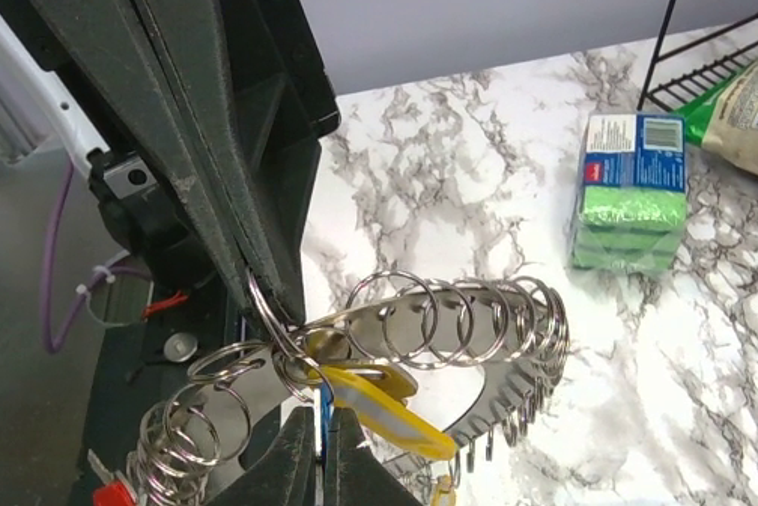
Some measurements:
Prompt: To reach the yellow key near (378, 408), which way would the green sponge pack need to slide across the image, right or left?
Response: left

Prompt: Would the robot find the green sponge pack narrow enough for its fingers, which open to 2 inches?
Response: no

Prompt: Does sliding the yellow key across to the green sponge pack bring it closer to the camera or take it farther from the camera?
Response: farther

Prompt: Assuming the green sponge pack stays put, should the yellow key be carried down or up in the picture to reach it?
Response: up

